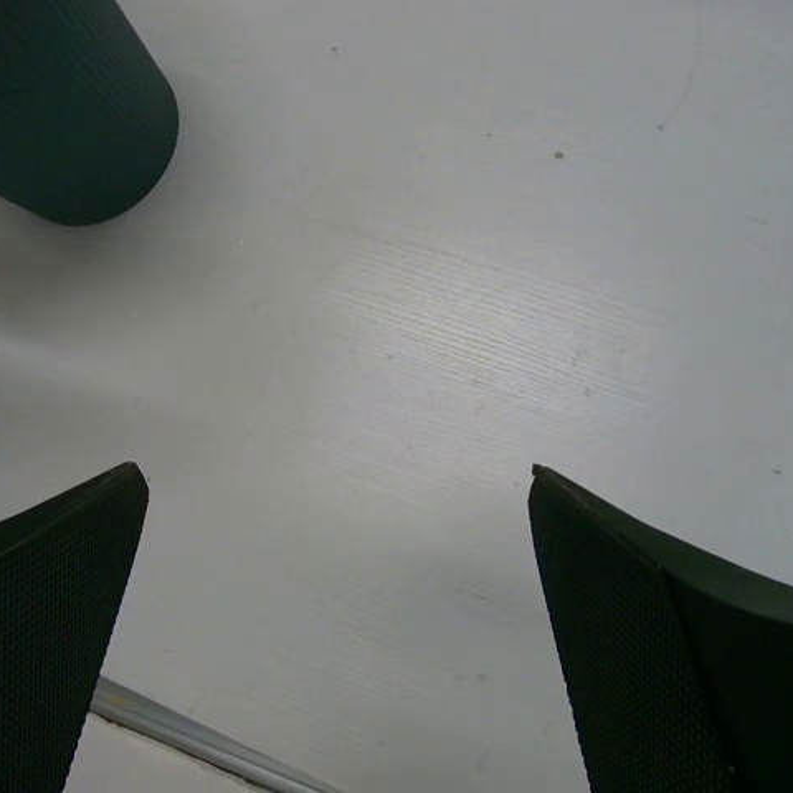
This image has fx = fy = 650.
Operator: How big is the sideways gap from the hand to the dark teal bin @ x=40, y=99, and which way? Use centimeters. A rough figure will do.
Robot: My estimate is 20 cm to the left.
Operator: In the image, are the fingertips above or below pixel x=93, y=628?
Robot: The fingertips appear above pixel x=93, y=628 in the image.
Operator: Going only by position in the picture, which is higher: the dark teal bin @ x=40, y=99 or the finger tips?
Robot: The dark teal bin @ x=40, y=99 is higher in the picture.
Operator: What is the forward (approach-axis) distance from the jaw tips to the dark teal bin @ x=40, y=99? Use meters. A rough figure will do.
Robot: That'd be 0.32 m.
